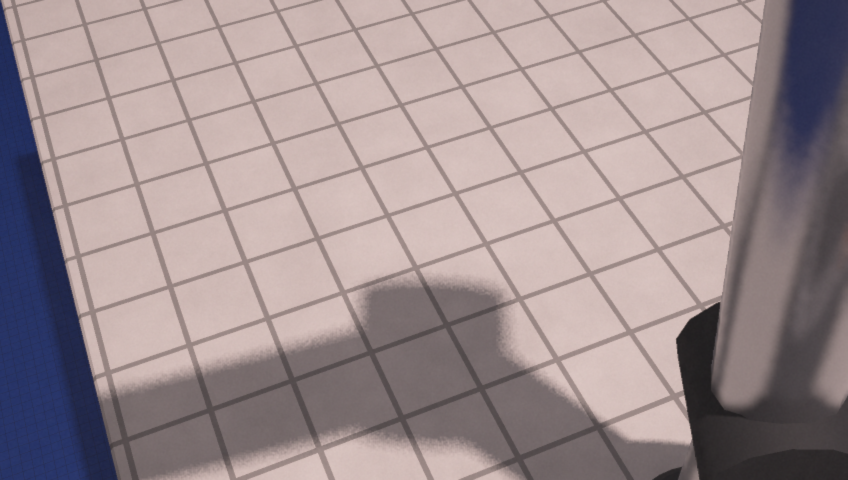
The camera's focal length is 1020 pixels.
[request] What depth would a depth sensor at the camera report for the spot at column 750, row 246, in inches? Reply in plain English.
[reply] 12.8 in, roughly.
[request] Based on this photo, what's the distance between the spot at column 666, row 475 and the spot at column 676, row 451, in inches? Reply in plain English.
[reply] About 2.0 in apart.
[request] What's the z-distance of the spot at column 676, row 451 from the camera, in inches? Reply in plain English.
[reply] Looks like 23.0 in.
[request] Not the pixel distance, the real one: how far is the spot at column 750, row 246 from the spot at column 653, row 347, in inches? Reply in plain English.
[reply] Roughly 12.4 in in a straight line.
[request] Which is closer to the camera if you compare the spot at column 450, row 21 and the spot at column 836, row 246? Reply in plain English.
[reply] That's the spot at column 836, row 246.
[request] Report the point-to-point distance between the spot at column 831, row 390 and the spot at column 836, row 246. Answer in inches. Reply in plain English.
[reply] That's roughly 3.4 in.
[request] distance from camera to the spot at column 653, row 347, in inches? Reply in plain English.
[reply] About 24.9 in from the camera.
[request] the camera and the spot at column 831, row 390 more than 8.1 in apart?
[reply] yes
